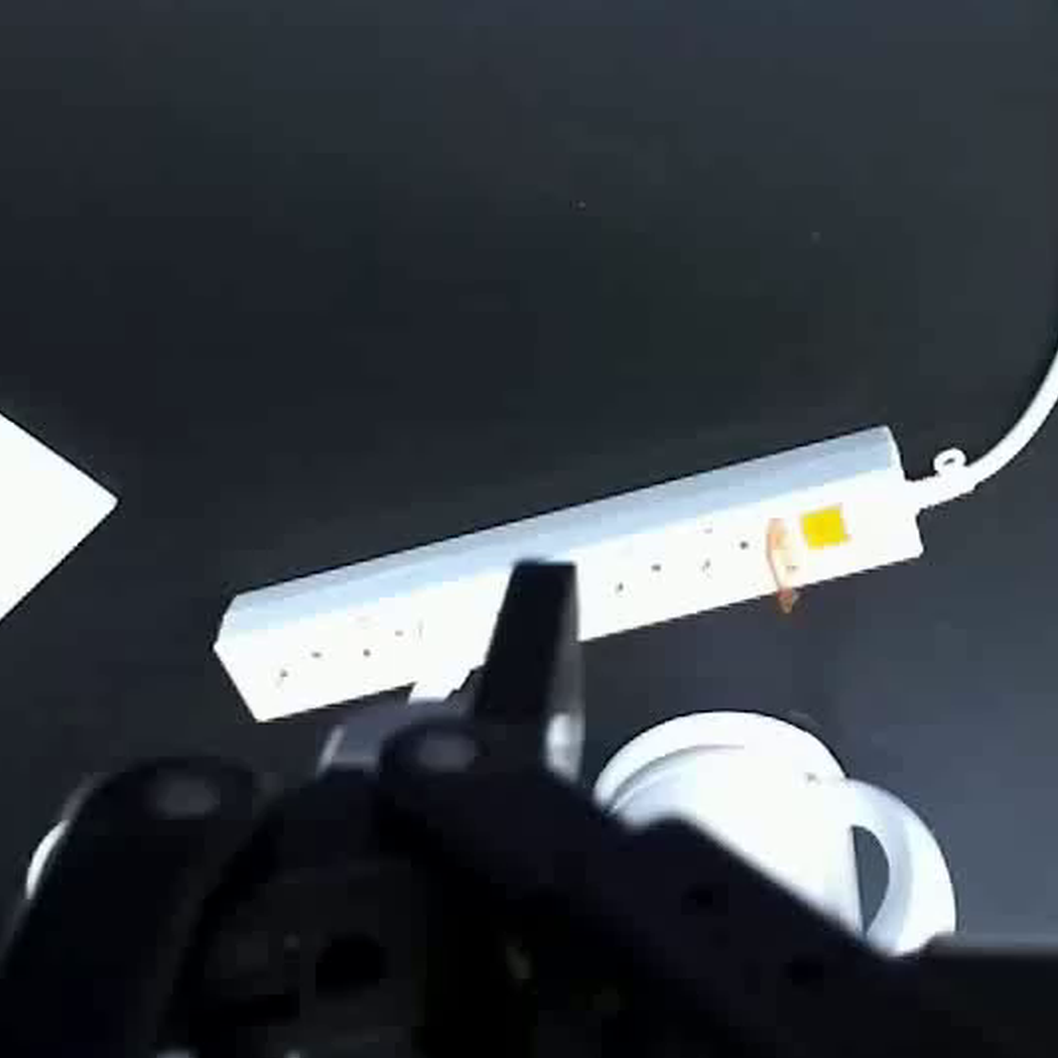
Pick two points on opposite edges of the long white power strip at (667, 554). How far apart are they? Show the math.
Real span ≈ 32.4 cm
Edge pixels: (227, 669), (909, 492)
Span in pixels = √((909 − 227)² + (669 − 492)²) = 705 px
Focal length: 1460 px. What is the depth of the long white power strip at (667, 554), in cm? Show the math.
Distance = focal length × real span / span in pixels = 1460 × 32.4 / 705 = 67.1 cm
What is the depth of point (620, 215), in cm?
60.5
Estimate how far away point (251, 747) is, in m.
0.744
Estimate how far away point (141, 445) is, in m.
0.651
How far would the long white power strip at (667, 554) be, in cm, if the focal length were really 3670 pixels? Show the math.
Distance = focal length × real span / span in pixels = 3670 × 32.4 / 705 = 168.7 cm
